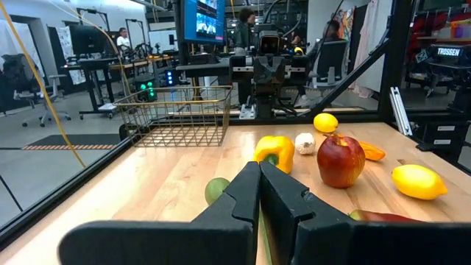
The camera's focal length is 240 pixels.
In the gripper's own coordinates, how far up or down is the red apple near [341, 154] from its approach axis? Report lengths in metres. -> 0.101 metres down
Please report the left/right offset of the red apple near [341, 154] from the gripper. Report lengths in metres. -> 0.153 metres right
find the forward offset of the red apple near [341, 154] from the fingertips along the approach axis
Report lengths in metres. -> 0.247 metres
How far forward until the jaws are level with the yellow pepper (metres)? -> 0.300 metres
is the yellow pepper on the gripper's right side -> Yep
